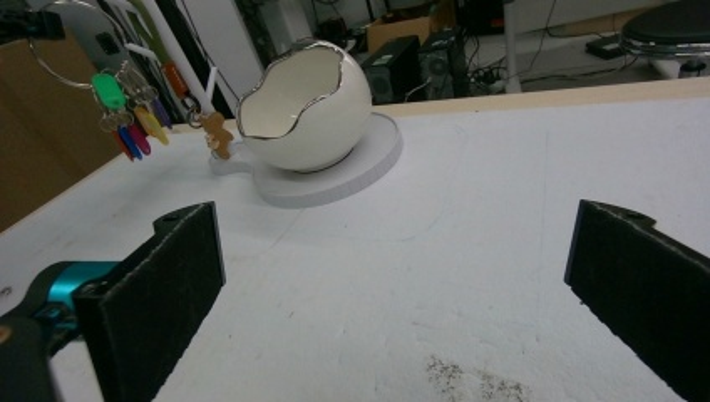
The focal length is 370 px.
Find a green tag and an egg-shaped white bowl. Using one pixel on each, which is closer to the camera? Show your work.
Green tag: pixel (109, 92), depth ≈ 38.5 cm
Egg-shaped white bowl: pixel (303, 111), depth ≈ 29.9 cm
Compare the depths: 29.9 < 38.5
Answer: egg-shaped white bowl
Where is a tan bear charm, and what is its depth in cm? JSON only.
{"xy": [218, 138], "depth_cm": 43.0}
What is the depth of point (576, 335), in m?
0.18
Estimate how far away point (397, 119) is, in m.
0.43
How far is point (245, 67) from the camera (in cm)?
227.5
